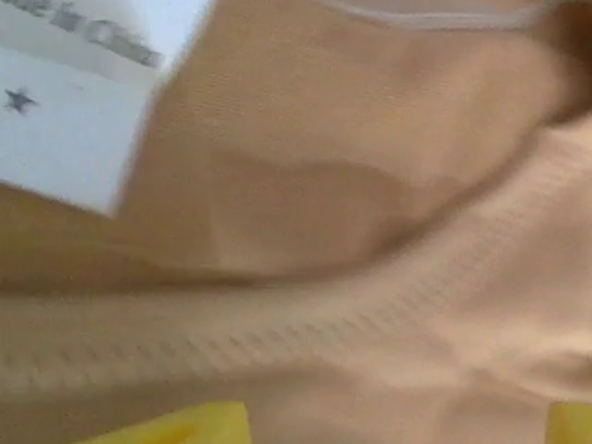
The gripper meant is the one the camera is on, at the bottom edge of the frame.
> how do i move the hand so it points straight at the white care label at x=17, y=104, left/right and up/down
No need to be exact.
5 cm to the left; 4 cm up.
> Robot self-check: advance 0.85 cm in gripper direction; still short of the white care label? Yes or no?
Yes.
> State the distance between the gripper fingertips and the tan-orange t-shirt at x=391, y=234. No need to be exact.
Around 4 cm.
